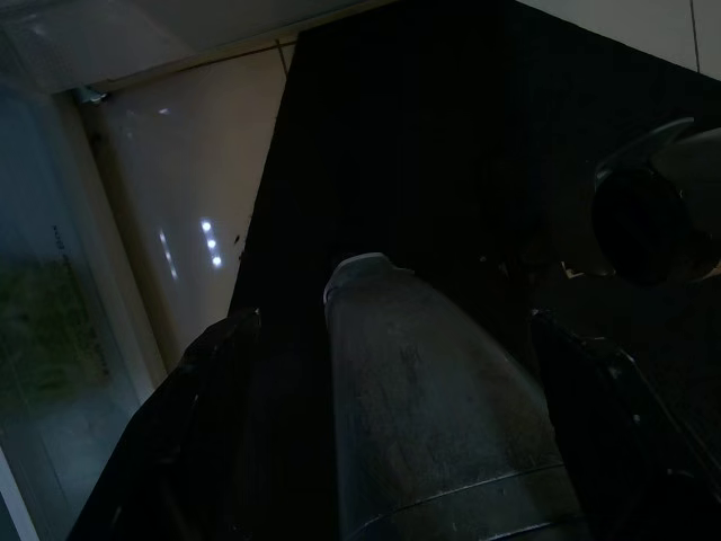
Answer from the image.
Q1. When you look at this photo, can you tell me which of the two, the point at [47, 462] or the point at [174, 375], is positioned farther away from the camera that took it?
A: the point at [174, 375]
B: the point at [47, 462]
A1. B

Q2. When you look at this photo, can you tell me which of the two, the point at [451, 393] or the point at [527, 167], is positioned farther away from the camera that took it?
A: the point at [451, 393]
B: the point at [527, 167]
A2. B

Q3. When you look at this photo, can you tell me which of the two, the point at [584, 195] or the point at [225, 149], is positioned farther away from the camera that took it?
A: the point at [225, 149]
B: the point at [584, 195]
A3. A

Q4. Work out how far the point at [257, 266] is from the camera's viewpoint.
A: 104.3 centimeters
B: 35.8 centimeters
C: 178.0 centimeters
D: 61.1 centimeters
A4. D

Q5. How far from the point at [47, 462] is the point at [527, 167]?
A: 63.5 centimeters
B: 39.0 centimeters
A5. A

